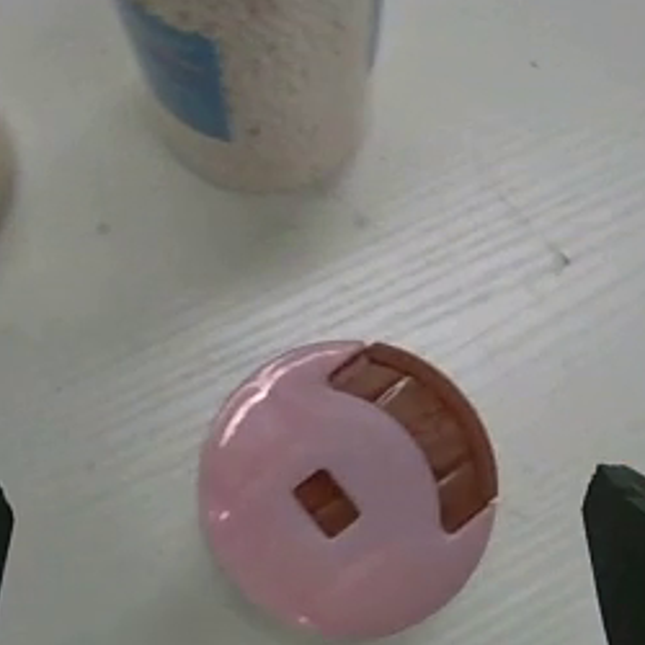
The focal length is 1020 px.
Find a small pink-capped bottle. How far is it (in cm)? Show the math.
Pixel: (352, 491)
Opposite edges: (244, 385), (454, 595)
Span in pixels = √((454 - 244)² + (595 - 385)²) = 297 px
Real span ≈ 4.5 cm
Depth = focal length × real span / span in pixels = 1020 × 4.5 / 297 = 15.5 cm
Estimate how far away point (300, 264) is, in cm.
27.4
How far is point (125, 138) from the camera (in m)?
0.281
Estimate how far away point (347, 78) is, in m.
0.229
